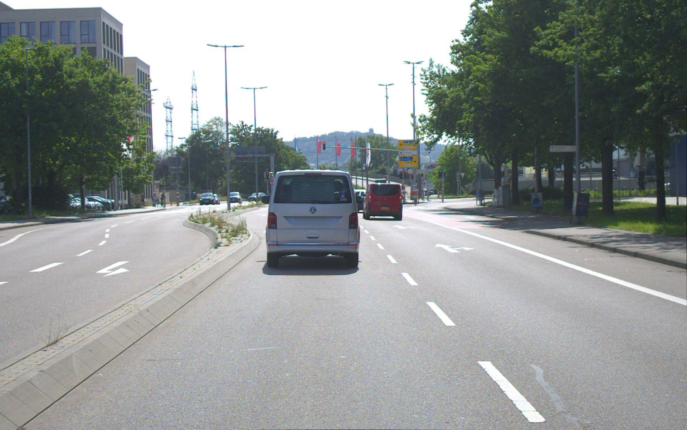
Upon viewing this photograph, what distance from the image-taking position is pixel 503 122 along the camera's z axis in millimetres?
67867

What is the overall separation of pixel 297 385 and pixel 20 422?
2.62 metres

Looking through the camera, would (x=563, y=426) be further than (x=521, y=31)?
No

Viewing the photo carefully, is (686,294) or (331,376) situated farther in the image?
(686,294)

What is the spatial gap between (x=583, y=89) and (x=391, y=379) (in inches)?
1572

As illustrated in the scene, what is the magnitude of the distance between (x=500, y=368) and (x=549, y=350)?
1289mm

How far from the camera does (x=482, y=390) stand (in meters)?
9.54

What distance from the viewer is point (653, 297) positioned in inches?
704

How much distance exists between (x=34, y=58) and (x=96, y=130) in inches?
233

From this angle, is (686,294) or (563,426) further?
(686,294)

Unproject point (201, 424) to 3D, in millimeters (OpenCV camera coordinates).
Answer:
(-937, 1423, 8208)

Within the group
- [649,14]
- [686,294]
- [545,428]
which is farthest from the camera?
[649,14]

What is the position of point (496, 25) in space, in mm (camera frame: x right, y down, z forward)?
(8046, -9536, 63560)

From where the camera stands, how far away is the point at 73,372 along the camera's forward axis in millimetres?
9682

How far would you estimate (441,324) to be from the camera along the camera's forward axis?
14356 mm

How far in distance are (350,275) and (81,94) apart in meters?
58.4

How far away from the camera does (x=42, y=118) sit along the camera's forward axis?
256 ft

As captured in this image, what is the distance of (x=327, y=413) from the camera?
336 inches

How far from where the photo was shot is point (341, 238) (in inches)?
918

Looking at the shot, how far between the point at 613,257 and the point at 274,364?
1826cm

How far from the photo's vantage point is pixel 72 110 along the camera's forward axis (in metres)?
76.0

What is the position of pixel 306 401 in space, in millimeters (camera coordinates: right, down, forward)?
(-257, 1403, 9100)

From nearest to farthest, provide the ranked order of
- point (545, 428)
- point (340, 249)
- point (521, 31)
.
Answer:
point (545, 428) → point (340, 249) → point (521, 31)
